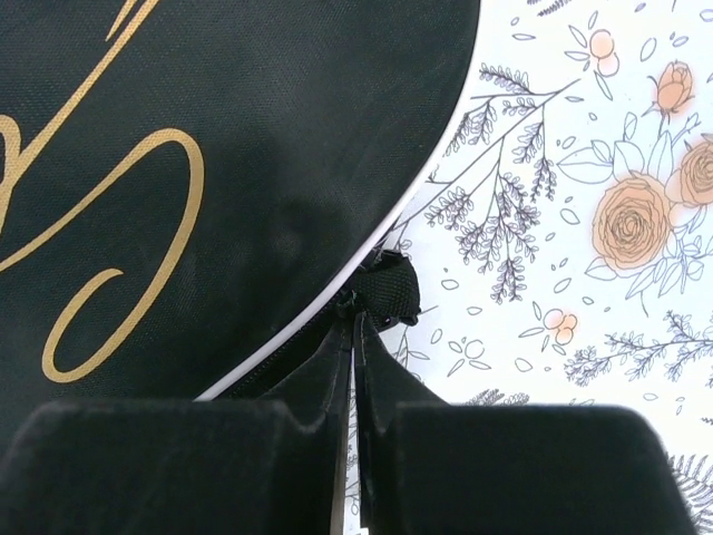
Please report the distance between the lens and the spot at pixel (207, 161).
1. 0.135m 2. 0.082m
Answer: 1
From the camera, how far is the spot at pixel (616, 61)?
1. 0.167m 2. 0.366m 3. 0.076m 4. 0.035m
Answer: 1
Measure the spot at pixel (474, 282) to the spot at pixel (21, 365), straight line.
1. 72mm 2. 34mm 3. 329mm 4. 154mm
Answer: 4
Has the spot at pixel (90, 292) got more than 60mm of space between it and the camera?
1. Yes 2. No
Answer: 1
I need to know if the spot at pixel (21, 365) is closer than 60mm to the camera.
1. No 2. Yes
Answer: 1
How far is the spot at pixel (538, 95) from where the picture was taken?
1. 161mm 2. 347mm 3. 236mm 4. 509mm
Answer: 1
